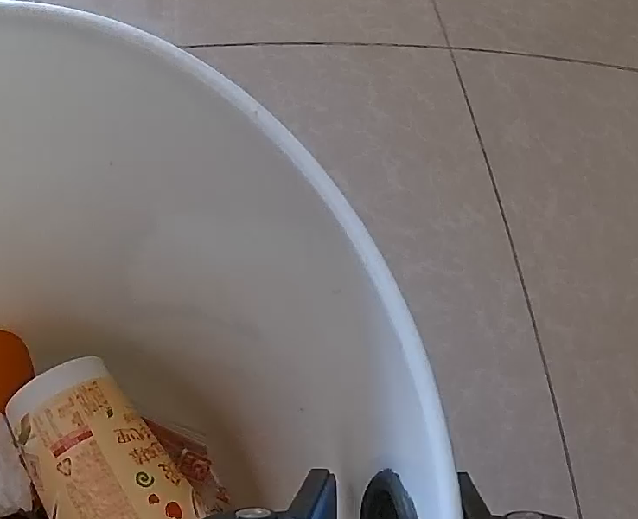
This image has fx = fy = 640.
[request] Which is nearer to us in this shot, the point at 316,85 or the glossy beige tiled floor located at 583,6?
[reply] The point at 316,85.
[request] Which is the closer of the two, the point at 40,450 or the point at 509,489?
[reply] The point at 40,450.
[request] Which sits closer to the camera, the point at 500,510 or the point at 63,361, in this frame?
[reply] The point at 63,361.
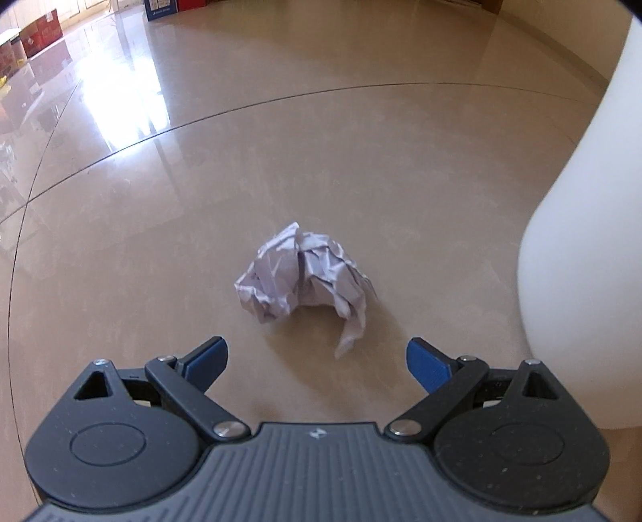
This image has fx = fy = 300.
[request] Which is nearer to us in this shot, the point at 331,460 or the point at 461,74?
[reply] The point at 331,460.
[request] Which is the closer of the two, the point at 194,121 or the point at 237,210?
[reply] The point at 237,210.
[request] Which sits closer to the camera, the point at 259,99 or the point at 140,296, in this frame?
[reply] The point at 140,296.
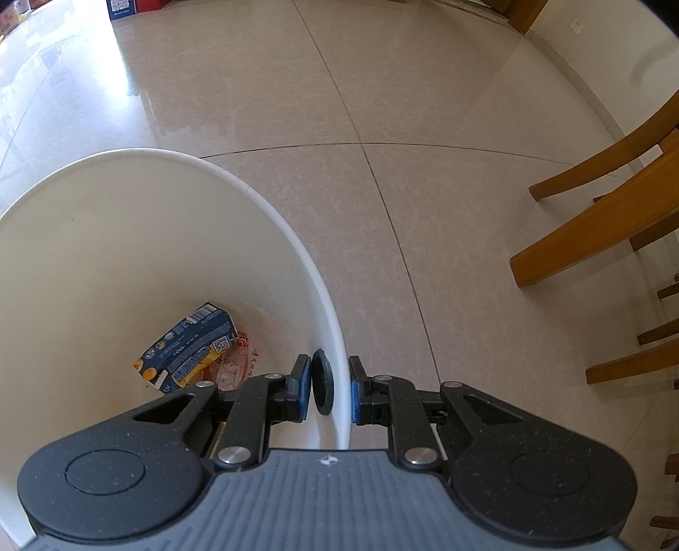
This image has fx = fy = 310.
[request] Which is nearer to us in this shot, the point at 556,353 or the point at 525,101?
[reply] The point at 556,353.
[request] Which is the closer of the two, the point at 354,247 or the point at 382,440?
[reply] The point at 382,440.
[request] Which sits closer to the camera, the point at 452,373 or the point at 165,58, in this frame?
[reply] The point at 452,373.
